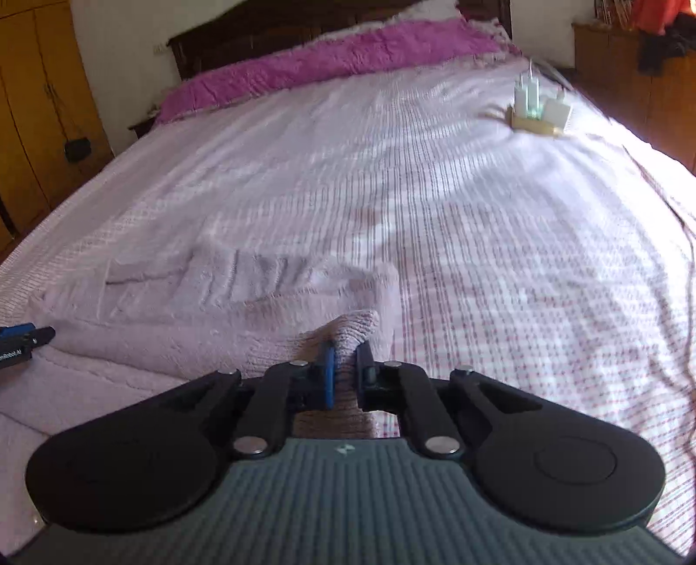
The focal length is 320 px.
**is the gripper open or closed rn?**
It's mostly closed, with the tips close together on the cloth.

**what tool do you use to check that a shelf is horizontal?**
a spirit level

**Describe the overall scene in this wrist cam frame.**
A black gripper is in the foreground over a bed with a checked, pale pinkish sheet, and its tips are at a folded light pink cloth. A bright magenta-pink cover or pillow lies by the dark wooden headboard, and a small holder with pale items sits on the right side of the bed. Wooden cabinets stand on both sides of the room.

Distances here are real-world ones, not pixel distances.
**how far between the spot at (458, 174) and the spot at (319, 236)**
about 17.0 centimeters

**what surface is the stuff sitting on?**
a bed with a checked sheet

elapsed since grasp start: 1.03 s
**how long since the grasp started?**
1.03 s

